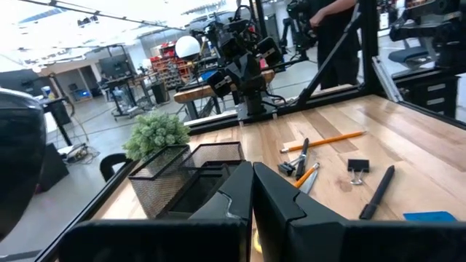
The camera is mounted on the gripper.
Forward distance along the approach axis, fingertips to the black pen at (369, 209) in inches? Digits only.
6.1
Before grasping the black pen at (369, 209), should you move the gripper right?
Yes
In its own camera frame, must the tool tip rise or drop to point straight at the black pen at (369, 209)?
down
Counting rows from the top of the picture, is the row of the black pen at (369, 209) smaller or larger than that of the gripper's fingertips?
Larger
